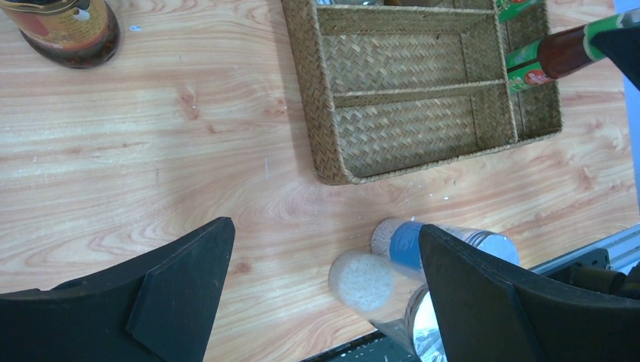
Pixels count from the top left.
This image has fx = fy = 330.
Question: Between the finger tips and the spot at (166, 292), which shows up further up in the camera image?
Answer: the finger tips

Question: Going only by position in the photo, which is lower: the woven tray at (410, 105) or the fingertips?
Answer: the fingertips

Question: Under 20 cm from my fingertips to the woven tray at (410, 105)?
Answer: no

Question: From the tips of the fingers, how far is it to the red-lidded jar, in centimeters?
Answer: 21.7 cm

